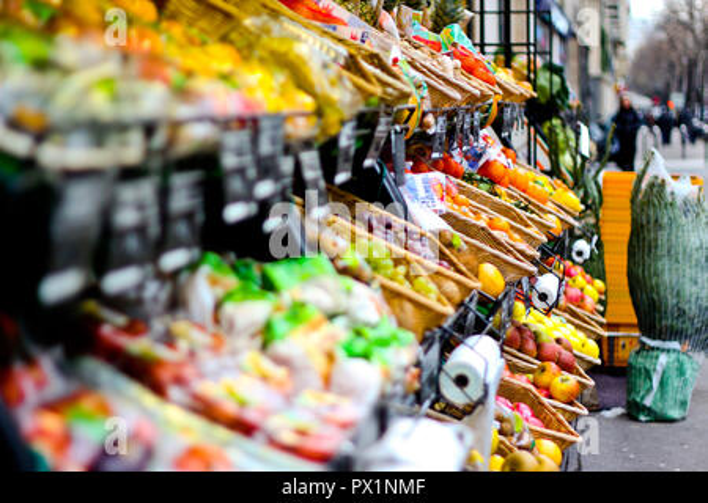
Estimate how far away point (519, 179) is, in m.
5.734
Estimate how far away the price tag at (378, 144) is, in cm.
260.0
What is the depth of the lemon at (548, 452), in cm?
404.1
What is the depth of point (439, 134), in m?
3.793
